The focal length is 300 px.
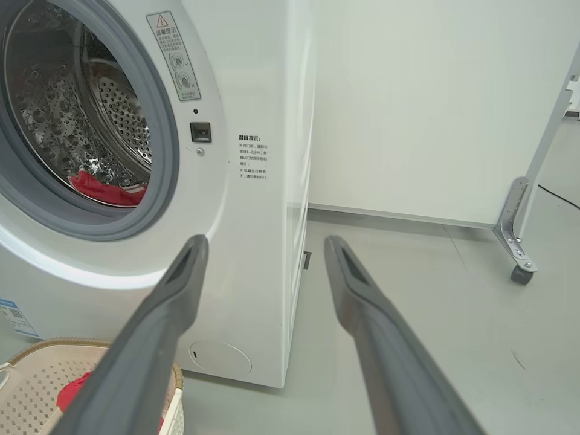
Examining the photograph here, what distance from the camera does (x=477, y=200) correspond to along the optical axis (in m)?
0.902

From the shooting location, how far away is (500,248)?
966mm

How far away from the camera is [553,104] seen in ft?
2.426

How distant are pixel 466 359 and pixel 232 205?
59.4 centimetres

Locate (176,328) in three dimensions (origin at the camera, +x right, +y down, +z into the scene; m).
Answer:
(-0.028, 0.028, 0.072)

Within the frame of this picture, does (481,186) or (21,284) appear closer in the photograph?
(21,284)

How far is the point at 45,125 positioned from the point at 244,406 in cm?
61.9

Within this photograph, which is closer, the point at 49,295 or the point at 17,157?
the point at 17,157

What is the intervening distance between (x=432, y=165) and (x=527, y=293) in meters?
0.396

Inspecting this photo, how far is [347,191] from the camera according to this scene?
3.137 feet

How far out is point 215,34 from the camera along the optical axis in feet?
0.779

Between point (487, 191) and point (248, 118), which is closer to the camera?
point (248, 118)

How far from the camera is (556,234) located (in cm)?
105.4

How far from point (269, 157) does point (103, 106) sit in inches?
23.80

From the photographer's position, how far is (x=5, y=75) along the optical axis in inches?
14.45

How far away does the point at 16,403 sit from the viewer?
0.380 m

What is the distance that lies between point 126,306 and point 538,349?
31.84 inches

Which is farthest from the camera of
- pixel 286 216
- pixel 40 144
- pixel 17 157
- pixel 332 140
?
pixel 332 140

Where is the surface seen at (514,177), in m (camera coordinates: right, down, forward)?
(0.592, -0.107, 0.850)

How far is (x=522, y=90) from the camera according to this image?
73.3 centimetres

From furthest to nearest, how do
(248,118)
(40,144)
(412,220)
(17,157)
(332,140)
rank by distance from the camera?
(412,220) > (332,140) > (40,144) > (17,157) > (248,118)

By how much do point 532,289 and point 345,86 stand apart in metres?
0.704

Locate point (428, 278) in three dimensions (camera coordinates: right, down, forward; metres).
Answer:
(0.361, 0.161, 0.833)
